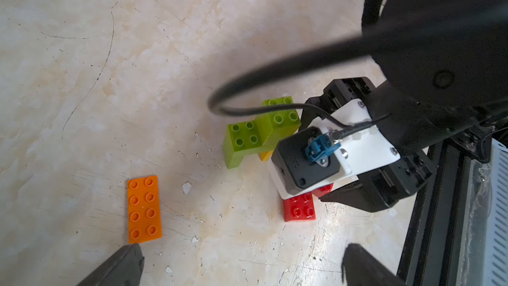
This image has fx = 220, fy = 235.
Operator: Ignore everything else; how wide is the orange brick at x=143, y=199, in centimeters? Format: JSON
Robot: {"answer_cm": 3.2}
Operator: From where this photo was taken, how far away is the orange brick at x=143, y=199, in centimeters? Format: JSON
Robot: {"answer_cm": 24.0}
